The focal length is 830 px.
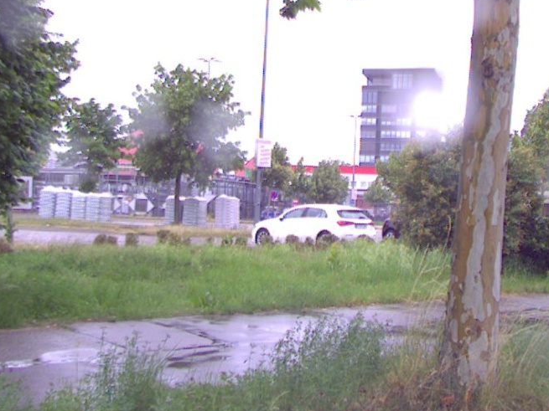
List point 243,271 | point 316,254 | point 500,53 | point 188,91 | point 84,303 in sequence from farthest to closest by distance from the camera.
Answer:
point 188,91
point 316,254
point 243,271
point 84,303
point 500,53

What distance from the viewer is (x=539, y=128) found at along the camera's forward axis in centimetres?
3198

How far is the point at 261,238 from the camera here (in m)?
21.4

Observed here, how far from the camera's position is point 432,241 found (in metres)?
18.0

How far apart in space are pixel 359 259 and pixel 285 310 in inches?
188

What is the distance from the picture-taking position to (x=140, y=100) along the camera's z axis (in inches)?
1465

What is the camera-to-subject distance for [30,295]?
1055 centimetres

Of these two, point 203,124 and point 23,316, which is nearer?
point 23,316

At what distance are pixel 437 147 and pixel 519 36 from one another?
13.4 meters

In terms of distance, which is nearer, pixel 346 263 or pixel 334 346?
pixel 334 346

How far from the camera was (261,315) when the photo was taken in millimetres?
11431

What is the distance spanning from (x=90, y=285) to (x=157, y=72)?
84.6 feet

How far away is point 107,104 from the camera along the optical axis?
58.2 m

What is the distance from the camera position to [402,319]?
5.37 m

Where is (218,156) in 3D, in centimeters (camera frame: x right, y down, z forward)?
(-249, -211, 3717)

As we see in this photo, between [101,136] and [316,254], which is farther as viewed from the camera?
[101,136]

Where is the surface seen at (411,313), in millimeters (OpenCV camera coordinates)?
(867, 654, 5204)

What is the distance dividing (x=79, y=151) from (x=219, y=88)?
991 inches

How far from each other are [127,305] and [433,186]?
8.60 metres

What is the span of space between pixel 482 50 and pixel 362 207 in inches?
791

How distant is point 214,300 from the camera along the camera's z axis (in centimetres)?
1186

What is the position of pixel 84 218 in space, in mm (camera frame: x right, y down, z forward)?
(-9196, 601, 40609)

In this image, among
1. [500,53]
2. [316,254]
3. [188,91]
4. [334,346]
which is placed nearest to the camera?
[500,53]
